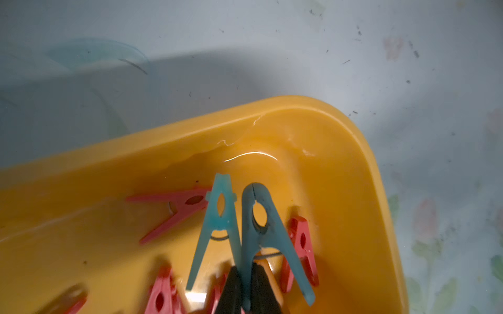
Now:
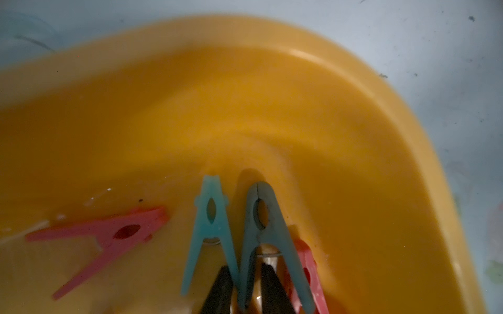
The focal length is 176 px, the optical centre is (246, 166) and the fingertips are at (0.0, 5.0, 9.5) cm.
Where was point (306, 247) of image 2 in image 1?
[304, 220]
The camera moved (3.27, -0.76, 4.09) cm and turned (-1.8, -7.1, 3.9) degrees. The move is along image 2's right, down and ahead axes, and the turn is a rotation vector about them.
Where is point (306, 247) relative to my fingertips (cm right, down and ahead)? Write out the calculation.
Match in image 1: (304, 220)
Lens distortion: small
With the camera's turn undone = (304, 220) rotated by (1.8, 7.1, -3.9) degrees = (332, 212)
Shift in y = 212 - 247 = -35 px
Pixels from centre = 212 - 166 = 46 px
Depth = (focal length · move down - pixels from centre · move ahead) / shift = (176 · (-0.76) - 46 · 4.09) / (-35) = (-133.76 - 188.14) / (-35) = -321.9 / (-35) = 9.2 cm
Right of the camera ≈ 3.1 cm
Down from the camera ≈ 3.9 cm
Offset = (right, down, depth) - fingertips = (3.1, 3.9, 9.2) - (0.0, 5.0, 9.5) = (3.1, -1.1, -0.3) cm
Is that point where the fingertips would close? maybe
